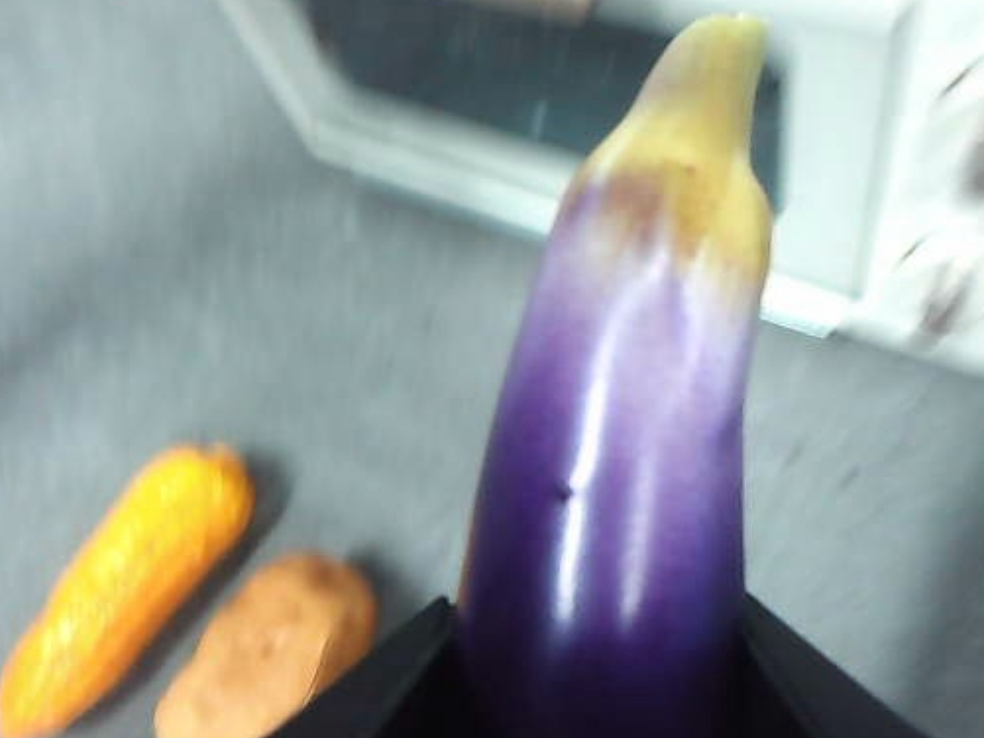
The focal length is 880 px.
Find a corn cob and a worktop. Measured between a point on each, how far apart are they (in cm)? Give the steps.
Corn cob: at (124, 587), depth ≈ 36.5 cm
Worktop: at (963, 591), depth ≈ 34.4 cm
Difference across the image ≈ 33.5 cm
Depth difference = 36.5 - 34.4 = 2.1 cm
Straight-line distance = sqrt(difference across the image^2 + depth difference^2) = sqrt(33.5^2 + 2.1^2) = 33.6 cm
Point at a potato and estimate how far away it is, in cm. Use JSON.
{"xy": [266, 662], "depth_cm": 32.5}
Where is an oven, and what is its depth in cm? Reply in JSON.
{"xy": [884, 161], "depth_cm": 28.5}
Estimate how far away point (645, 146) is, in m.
0.104
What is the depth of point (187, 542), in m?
0.377
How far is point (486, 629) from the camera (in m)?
0.097
